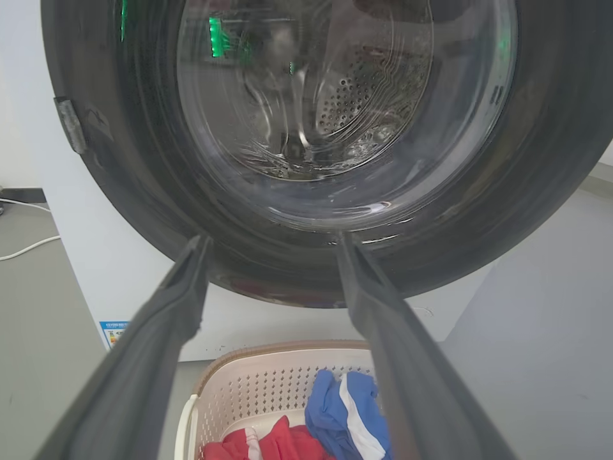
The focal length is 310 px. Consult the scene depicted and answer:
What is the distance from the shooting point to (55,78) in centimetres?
22.9

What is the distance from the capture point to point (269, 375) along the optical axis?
0.455 metres

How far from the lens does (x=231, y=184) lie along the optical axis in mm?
361

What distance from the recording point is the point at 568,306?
0.787 meters

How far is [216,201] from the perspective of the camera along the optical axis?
345mm

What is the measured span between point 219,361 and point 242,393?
0.074m

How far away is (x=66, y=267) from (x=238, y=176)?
2.006 ft

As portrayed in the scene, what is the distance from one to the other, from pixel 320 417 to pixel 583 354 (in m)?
0.612

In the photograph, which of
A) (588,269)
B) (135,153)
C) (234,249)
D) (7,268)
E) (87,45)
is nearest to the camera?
(87,45)

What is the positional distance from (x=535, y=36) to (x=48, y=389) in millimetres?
793

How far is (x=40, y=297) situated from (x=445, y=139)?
0.811 m

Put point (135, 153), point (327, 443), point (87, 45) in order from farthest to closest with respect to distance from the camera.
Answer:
point (327, 443), point (135, 153), point (87, 45)

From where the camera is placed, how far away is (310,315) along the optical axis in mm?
501

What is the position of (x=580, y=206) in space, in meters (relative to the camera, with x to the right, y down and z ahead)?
(1.038, -0.089, 1.216)

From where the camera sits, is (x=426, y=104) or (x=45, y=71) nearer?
(x=45, y=71)

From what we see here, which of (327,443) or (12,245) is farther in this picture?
(12,245)

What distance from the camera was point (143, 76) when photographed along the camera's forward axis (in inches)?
10.23

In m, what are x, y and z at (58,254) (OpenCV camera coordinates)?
(-0.611, 0.061, 0.733)

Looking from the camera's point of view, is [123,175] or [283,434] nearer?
[123,175]

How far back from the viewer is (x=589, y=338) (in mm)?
711

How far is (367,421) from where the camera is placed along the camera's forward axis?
37.9cm

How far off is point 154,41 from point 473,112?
325mm

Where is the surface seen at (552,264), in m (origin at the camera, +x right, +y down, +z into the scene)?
(0.698, 0.099, 0.917)
